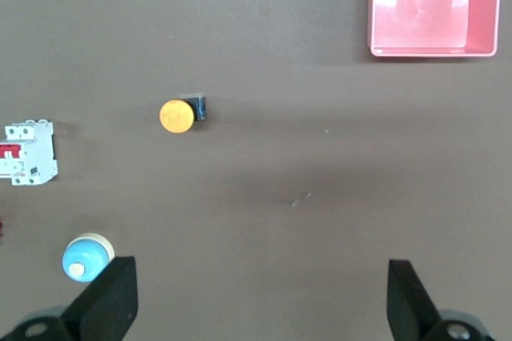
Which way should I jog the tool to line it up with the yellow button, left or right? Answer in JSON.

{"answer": "left"}

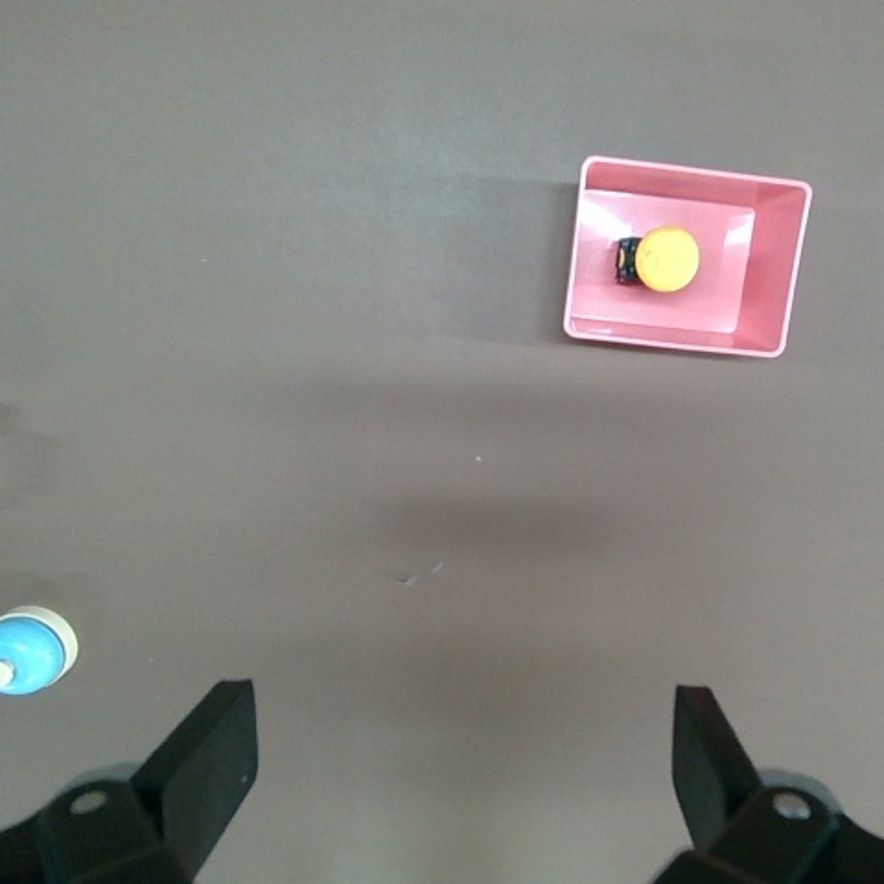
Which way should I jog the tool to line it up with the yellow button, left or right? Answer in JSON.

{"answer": "right"}

